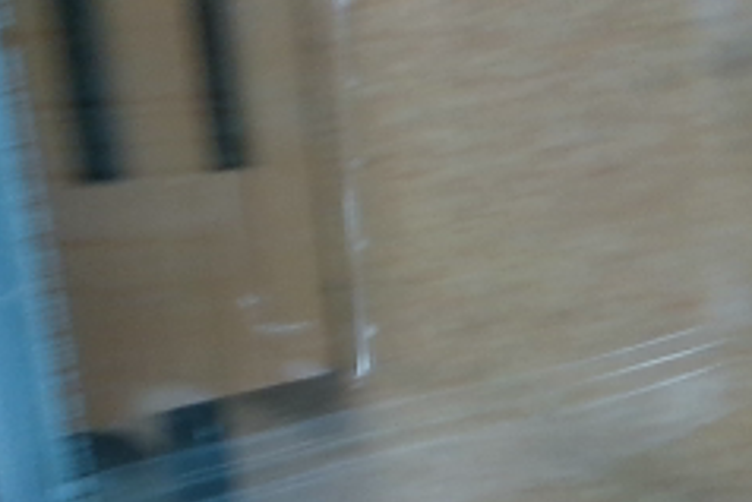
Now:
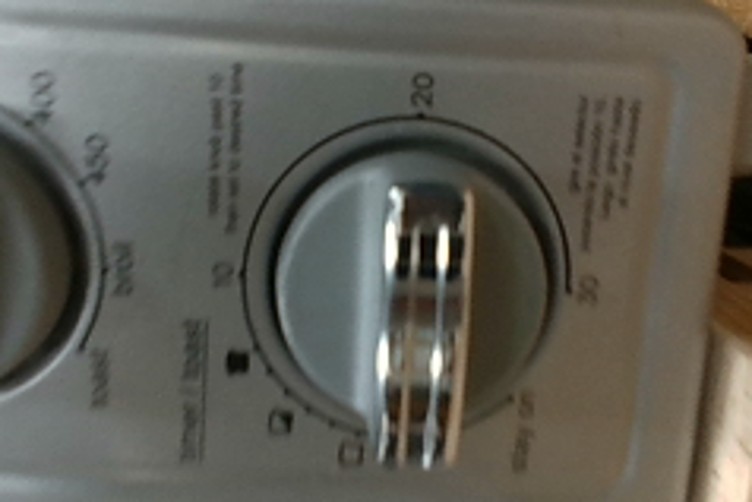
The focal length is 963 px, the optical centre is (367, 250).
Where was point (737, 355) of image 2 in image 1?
out of view
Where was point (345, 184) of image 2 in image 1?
out of view
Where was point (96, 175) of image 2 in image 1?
out of view
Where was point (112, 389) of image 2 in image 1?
out of view
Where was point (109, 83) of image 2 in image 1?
out of view
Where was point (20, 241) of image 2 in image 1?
out of view
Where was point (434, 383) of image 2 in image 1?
out of view
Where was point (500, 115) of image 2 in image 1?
out of view
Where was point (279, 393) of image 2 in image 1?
out of view
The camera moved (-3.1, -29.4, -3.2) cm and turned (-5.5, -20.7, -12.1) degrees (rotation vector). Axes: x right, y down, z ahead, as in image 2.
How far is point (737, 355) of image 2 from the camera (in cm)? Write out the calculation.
Same point in image 1: out of view, so can't triangulate
Estimated depth ≈ 13.6 cm
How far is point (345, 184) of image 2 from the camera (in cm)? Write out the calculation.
Same point in image 1: out of view, so can't triangulate
Estimated depth ≈ 12.1 cm
